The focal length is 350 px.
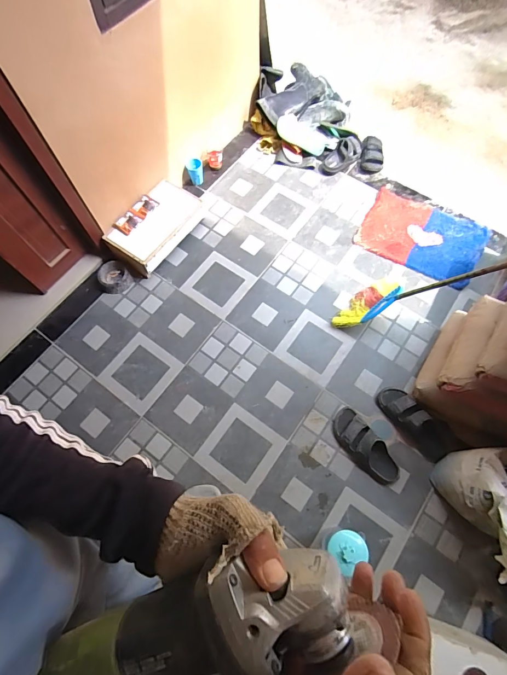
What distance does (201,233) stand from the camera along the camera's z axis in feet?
5.84

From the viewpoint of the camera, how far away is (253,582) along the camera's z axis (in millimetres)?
231

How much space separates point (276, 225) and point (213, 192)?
402mm

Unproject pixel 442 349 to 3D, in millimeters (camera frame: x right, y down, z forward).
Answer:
(729, 48, 1370)

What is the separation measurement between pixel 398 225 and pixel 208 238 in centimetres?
97.3

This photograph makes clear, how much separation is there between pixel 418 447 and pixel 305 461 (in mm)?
435

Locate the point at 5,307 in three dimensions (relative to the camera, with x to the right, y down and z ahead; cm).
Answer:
(-111.3, -13.4, 159.0)

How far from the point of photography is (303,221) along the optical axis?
5.964 ft

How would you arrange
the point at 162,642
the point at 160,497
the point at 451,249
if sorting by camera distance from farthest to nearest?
the point at 451,249
the point at 160,497
the point at 162,642

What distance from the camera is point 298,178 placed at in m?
1.99

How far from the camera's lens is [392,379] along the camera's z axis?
1464 mm

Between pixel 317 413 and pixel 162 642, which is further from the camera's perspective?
pixel 317 413

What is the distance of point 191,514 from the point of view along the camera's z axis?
0.27m

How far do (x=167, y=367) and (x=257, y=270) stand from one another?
621 millimetres

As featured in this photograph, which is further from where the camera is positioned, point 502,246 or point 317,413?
point 502,246

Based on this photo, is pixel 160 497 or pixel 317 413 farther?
pixel 317 413

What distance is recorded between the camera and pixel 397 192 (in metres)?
1.92

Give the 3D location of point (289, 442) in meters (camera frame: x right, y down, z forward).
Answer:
(0.138, 0.405, 1.367)

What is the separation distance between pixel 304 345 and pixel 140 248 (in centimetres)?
84.7

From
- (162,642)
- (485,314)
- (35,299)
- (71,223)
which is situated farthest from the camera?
(35,299)

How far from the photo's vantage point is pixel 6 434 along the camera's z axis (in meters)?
0.30

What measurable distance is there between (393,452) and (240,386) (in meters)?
0.65

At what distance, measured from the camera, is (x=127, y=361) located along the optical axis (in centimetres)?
150.4
